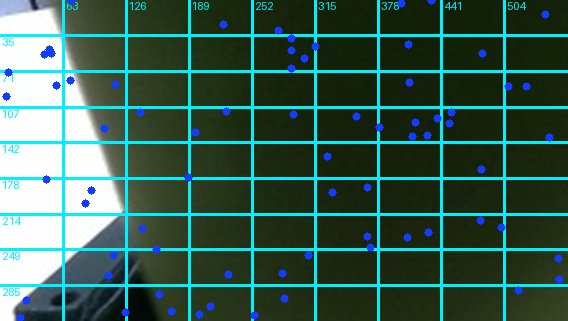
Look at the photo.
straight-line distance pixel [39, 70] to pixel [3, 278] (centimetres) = 16.5
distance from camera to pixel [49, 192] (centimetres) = 24.3
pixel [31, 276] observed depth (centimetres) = 20.5
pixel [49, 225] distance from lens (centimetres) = 22.6
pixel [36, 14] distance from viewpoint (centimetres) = 40.3
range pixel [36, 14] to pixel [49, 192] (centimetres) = 20.6
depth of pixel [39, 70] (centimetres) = 33.7
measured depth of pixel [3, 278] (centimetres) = 20.5
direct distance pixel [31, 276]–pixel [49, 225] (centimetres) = 2.6
